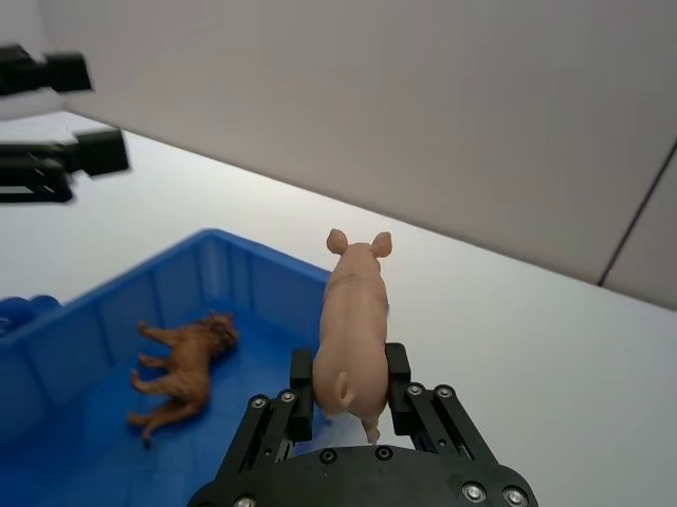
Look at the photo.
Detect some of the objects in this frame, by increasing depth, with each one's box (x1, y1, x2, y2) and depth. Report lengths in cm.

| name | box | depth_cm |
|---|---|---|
| blue plastic object | [0, 230, 329, 507] | 28.1 |
| brown lion figurine | [127, 312, 239, 447] | 30.4 |

